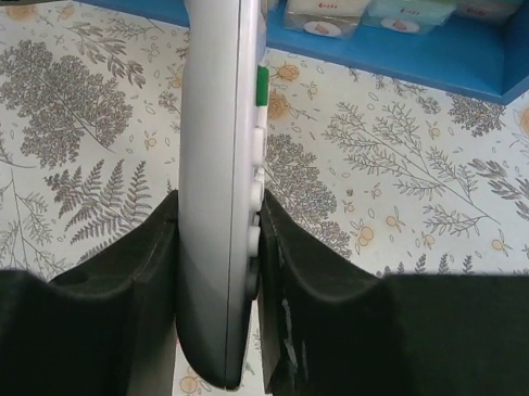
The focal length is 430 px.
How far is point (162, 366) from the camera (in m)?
0.09
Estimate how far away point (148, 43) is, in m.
0.42
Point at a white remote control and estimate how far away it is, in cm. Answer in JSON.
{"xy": [222, 42], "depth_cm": 9.3}
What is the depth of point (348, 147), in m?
0.38
